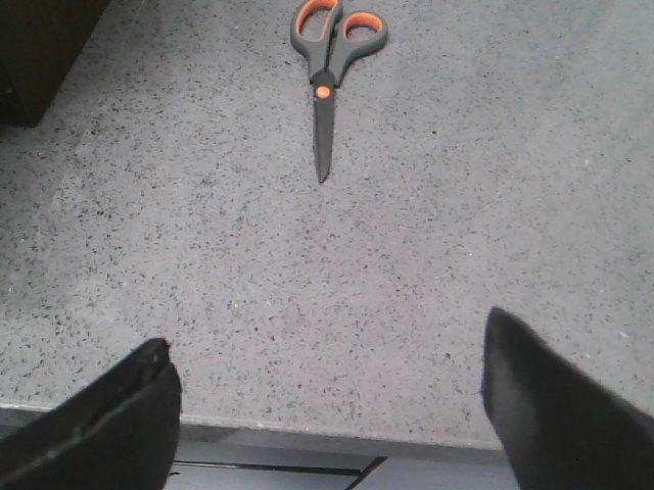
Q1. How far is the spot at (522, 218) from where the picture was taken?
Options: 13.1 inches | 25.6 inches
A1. 13.1 inches

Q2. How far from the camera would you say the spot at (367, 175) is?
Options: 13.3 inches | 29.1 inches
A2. 13.3 inches

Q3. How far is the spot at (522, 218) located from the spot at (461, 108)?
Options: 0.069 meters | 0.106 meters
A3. 0.106 meters

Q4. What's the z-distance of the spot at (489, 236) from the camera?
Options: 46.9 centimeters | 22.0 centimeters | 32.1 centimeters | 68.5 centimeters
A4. 32.1 centimeters

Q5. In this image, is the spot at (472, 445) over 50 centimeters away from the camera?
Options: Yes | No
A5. No

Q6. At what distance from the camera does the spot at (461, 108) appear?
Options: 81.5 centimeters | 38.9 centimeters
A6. 38.9 centimeters

